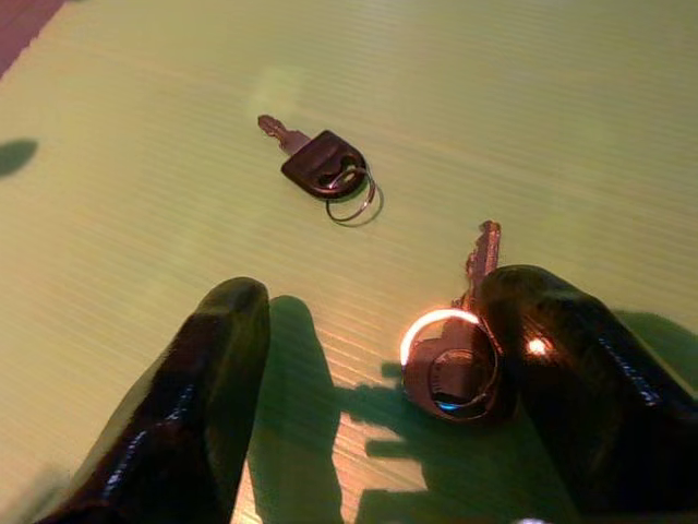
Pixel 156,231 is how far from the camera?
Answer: 0.134 meters
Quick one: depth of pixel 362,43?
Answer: 0.154 meters
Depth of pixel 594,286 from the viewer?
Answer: 0.107 meters
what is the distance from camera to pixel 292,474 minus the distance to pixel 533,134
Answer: -0.028 meters
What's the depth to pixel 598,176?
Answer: 0.120 meters
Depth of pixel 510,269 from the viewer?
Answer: 0.097 meters
